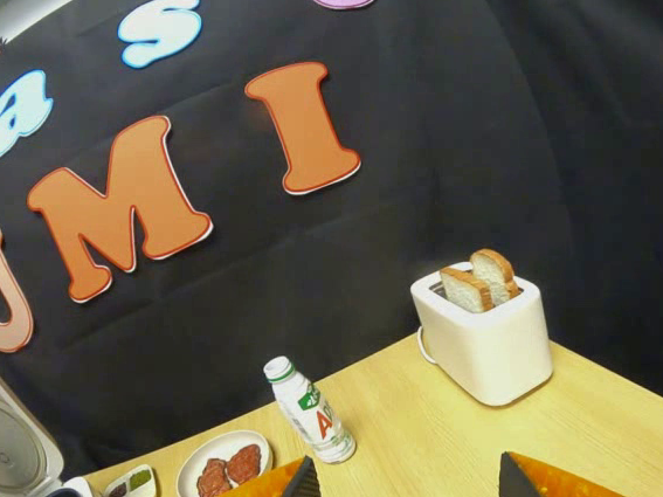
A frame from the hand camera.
1. please estimate depth for pixel <89, 292>
Say it as you would aloud.
Six hundred forty-seven millimetres.
2. Say how far pixel <164, 241> is from pixel <533, 373>. Say it as you would aloud.
Six hundred fifty-five millimetres.
3. Check the photo: how much farther is pixel <147, 342> than pixel <533, 373>? Say it as you would aloud.
Three hundred six millimetres.
4. I need to know if pixel <164, 241> is closer than 1000 millimetres to the camera. Return a boolean.
True
5. From where this photo was taken, how far away is pixel <415, 63>? Say it as you would aloud.
Six hundred ninety-seven millimetres.
